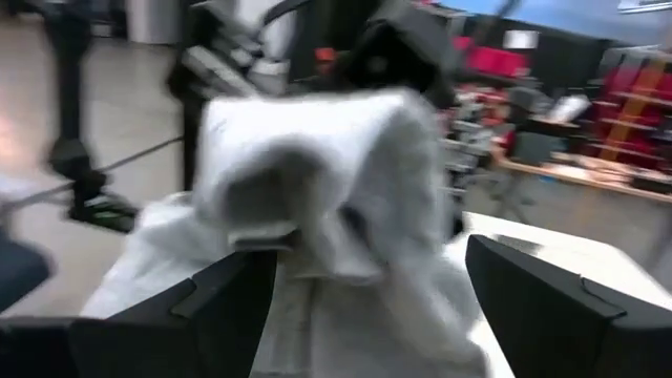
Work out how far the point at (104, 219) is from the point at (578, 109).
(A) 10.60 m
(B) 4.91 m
B

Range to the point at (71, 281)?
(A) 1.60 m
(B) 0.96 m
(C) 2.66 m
A

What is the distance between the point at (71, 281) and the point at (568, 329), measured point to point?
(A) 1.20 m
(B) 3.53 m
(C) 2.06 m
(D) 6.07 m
C

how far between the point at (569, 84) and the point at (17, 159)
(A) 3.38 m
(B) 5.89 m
B

